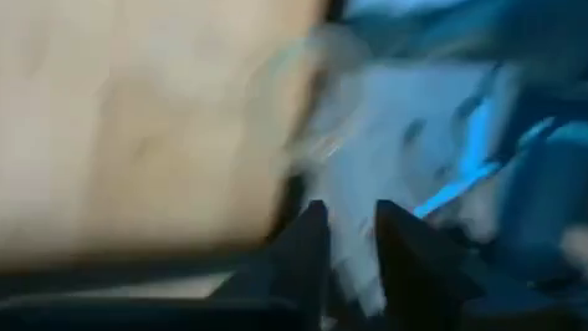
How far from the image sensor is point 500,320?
0.152 feet

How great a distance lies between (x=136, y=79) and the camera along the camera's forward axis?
0.251 meters

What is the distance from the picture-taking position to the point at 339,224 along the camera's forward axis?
0.319 metres

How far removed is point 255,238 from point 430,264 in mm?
279

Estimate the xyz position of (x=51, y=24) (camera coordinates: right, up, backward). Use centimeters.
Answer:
(-13.0, 7.6, -21.7)

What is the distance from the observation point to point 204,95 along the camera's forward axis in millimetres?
273

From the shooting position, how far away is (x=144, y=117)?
259mm

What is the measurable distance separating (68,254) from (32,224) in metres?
0.028

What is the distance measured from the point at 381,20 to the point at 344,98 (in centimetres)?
7.4

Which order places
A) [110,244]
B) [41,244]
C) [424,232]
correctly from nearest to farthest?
[424,232] < [41,244] < [110,244]

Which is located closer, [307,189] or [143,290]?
[143,290]

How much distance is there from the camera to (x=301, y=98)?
33.0 centimetres

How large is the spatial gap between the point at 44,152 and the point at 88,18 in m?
0.080

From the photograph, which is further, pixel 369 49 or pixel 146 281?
pixel 369 49

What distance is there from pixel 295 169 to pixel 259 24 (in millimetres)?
121

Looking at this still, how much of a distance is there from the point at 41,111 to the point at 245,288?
21.5 centimetres

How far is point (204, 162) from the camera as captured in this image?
291 millimetres

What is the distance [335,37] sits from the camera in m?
0.334

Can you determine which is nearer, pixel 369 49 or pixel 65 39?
pixel 65 39

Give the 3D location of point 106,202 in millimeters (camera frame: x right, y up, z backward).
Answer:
(-118, -23, -259)

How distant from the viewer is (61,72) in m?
0.226

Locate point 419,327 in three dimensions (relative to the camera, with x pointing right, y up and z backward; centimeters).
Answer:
(2.2, -2.9, -7.1)

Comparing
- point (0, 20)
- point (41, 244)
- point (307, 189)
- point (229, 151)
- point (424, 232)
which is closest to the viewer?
point (424, 232)
